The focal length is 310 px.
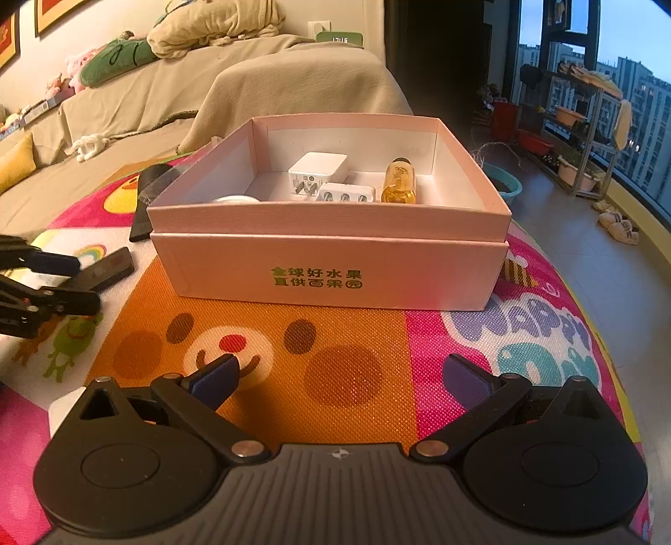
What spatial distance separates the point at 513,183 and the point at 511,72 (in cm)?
233.6

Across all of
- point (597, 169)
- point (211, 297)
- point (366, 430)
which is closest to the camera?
point (366, 430)

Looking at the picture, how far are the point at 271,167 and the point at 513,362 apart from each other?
0.945ft

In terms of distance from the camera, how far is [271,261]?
0.516 ft

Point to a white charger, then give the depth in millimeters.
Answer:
(318, 167), 272 millimeters

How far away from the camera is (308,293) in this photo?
17.1 centimetres

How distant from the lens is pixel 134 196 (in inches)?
12.05

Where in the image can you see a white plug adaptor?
(346, 193)

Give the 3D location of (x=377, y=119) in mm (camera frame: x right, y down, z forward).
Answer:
(36, -158, 272)

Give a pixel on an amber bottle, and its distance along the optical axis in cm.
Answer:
[399, 182], 24.2 cm

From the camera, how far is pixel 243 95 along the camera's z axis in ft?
1.229

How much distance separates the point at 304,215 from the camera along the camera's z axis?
0.459 feet

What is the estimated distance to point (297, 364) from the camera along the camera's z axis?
0.500 ft

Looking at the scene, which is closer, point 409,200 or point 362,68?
point 409,200

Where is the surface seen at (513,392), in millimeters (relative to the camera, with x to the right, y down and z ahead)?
(48, 30, 74)

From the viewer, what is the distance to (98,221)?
0.267 meters

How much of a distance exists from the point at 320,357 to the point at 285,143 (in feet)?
0.761

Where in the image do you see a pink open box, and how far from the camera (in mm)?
(327,268), 158 mm

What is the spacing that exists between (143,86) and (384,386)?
4.069 feet

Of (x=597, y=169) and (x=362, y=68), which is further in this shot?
(x=597, y=169)

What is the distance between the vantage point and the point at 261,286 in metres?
0.170
